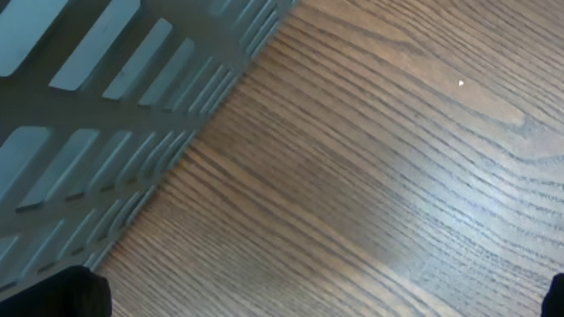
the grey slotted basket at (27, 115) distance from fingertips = 8.2 cm
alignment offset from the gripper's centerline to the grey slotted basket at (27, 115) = 7.1 cm left; 2.6 cm up
